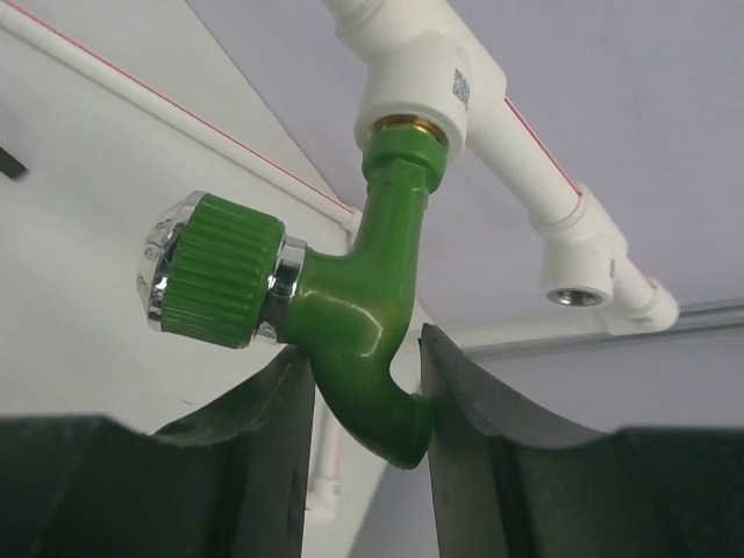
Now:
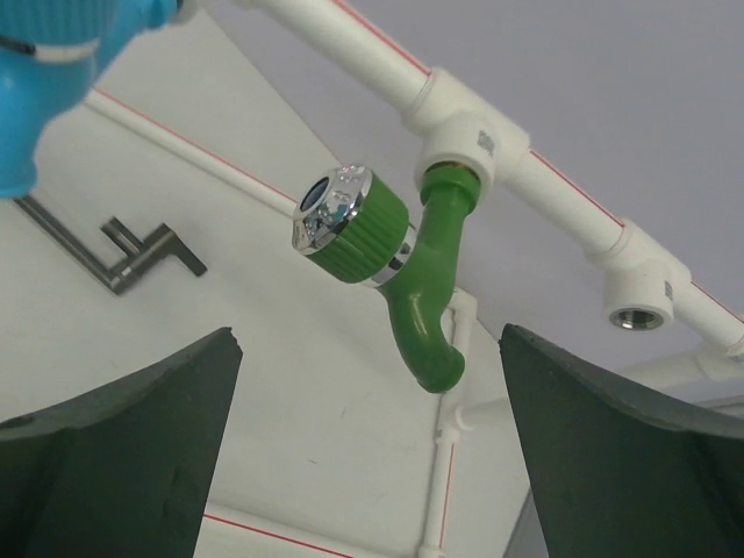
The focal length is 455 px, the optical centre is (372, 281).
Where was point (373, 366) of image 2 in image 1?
hidden
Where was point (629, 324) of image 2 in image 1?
[566, 301]
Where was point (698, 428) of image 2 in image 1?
on the gripper
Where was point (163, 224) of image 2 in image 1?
out of view
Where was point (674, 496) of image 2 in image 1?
on the gripper
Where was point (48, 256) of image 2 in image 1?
out of view
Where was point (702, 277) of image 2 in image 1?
hidden
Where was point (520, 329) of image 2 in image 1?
on the gripper
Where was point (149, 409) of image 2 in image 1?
on the gripper
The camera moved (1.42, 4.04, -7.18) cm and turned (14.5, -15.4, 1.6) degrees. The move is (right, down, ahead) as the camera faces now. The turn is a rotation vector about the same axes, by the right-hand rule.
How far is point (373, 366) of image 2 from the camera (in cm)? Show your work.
Match in image 1: hidden, so can't triangulate
Estimated depth ≈ 62.1 cm
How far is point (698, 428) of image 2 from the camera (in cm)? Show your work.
Match in image 1: it moves with the camera, so can't triangulate
Estimated depth ≈ 6.8 cm
